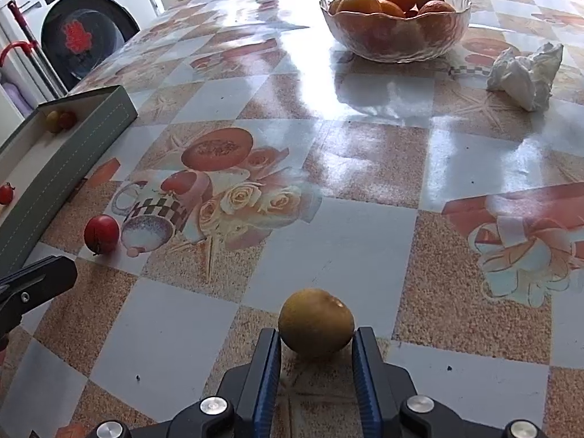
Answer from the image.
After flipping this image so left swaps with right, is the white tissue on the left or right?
left
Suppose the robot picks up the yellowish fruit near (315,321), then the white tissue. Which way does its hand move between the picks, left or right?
right
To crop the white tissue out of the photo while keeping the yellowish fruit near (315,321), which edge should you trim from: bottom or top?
top
